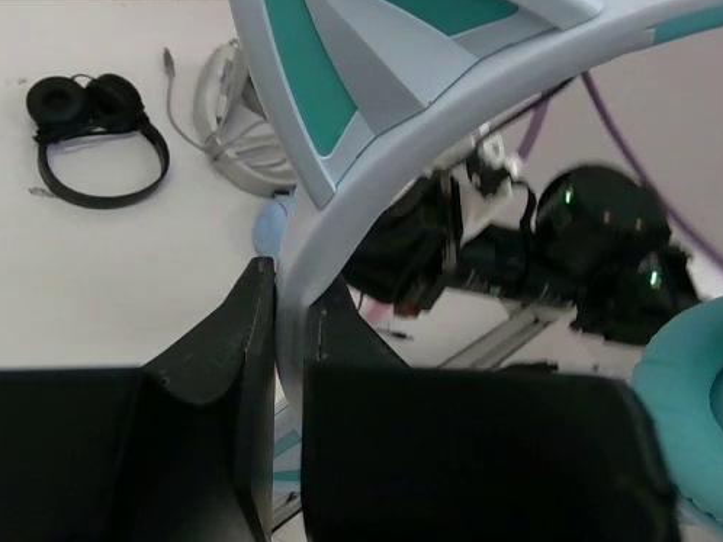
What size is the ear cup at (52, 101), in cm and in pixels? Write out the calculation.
Actual size ≈ 6.6 cm
Opposite edges: (26, 107), (86, 95)
Apparent size = √((86 − 26)² + (107 − 95)²) = 61 px
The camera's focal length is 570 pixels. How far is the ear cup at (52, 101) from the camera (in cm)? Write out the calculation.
Distance from the camera = focal length × actual size / apparent size = 570 × 6.6 / 61 = 61.7 cm
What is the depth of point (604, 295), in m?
0.400
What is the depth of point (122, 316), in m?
0.600
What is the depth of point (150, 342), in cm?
59.8
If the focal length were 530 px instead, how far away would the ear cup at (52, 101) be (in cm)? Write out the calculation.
Distance from the camera = focal length × actual size / apparent size = 530 × 6.6 / 61 = 57.3 cm
